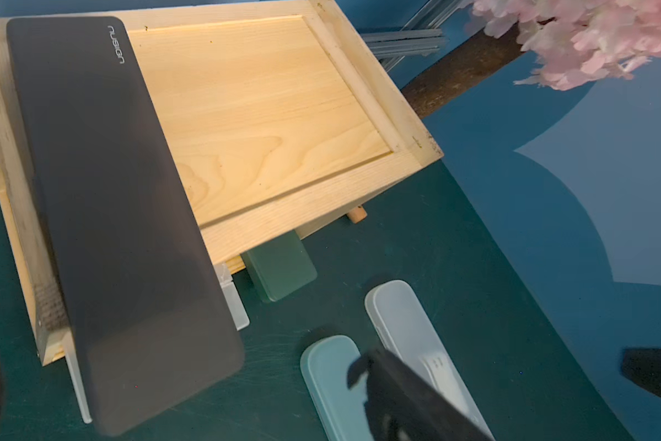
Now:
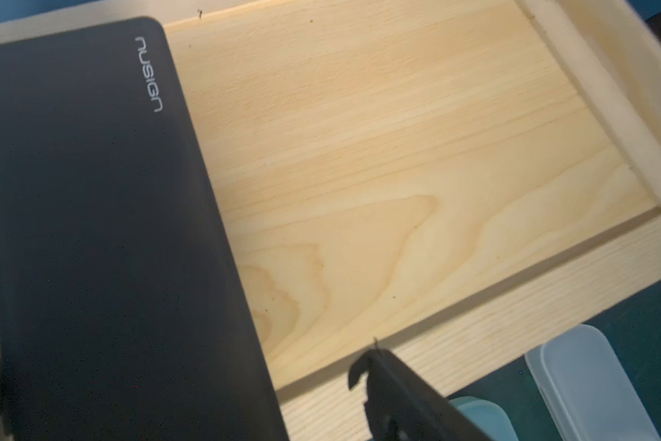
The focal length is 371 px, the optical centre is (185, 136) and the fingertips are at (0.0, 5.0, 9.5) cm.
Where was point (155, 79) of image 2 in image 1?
[120, 47]
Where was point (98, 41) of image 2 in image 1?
[86, 25]
